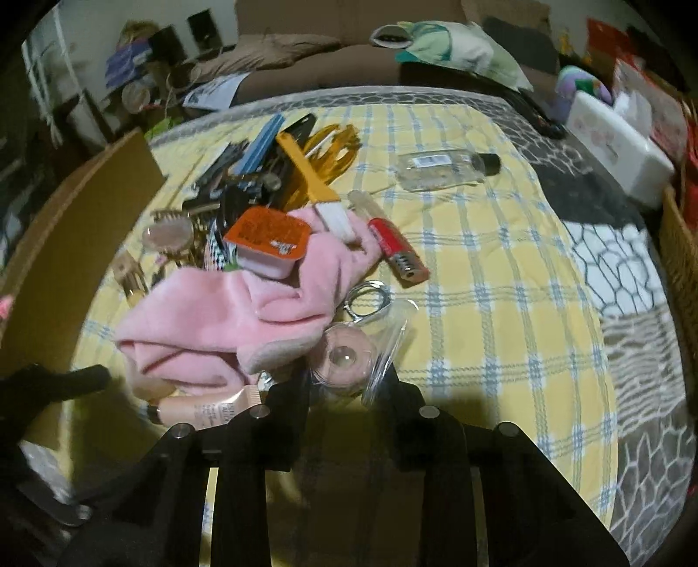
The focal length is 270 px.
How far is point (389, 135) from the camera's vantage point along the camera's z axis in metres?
0.26

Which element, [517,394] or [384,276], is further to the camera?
[384,276]

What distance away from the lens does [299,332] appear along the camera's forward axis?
0.12 meters

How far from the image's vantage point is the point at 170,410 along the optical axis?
0.11 metres

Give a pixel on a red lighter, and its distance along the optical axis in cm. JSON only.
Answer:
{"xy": [395, 251], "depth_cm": 15.3}

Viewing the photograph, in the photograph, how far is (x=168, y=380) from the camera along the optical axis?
0.12m

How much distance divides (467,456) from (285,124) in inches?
15.45

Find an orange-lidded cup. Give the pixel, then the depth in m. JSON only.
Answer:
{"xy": [266, 242], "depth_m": 0.138}

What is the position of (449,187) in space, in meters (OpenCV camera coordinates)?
(0.088, -0.084, 0.198)

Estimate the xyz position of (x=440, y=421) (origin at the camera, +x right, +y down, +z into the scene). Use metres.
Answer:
(0.031, 0.042, 0.074)

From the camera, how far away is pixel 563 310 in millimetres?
128

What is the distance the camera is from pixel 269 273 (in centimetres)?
14.2

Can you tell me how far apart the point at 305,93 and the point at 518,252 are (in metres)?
0.48

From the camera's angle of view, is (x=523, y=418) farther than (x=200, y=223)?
No

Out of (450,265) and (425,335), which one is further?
(450,265)

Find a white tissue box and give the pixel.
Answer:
(620,144)

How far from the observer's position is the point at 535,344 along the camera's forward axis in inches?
4.80

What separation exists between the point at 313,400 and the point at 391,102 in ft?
1.35

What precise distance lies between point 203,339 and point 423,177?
0.618 feet

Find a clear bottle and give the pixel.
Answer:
(441,170)

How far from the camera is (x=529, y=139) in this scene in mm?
253
